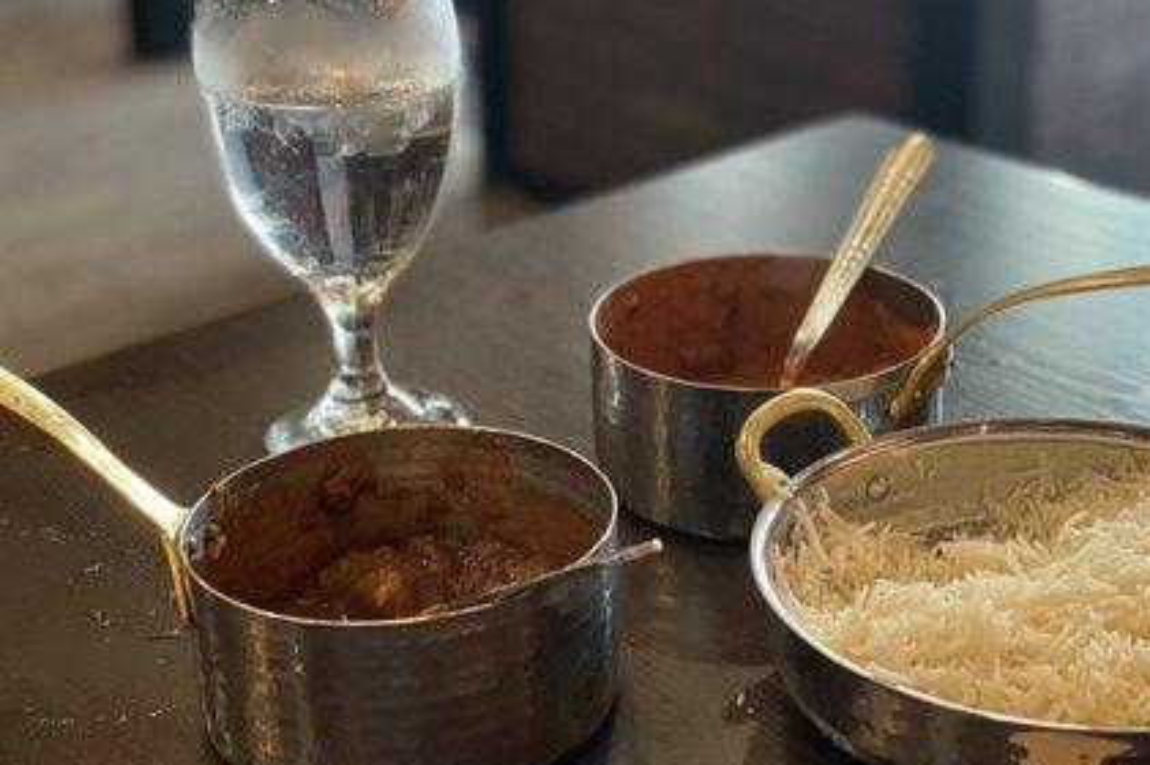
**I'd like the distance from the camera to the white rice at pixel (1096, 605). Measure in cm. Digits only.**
80.1

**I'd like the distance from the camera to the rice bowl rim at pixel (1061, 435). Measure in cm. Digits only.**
88.4

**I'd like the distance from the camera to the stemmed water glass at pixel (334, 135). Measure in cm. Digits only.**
96.1

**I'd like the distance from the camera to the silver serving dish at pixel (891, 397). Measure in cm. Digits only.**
90.7

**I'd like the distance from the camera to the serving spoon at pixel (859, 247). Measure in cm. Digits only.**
97.9

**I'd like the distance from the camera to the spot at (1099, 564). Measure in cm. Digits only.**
81.7

